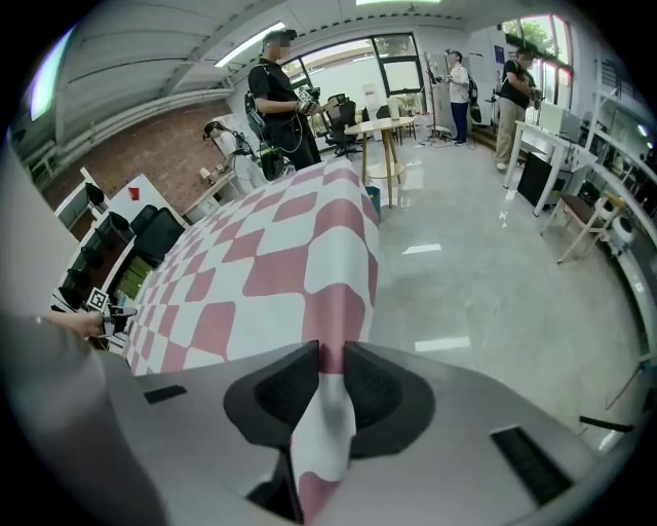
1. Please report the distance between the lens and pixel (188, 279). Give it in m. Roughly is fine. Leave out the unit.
0.3
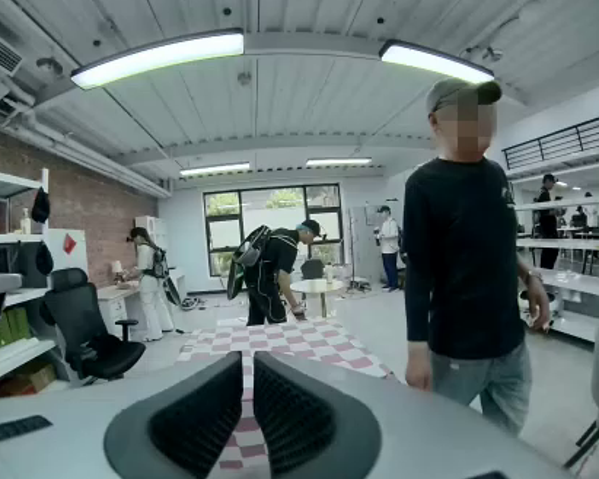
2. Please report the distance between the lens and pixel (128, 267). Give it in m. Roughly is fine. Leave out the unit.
3.7
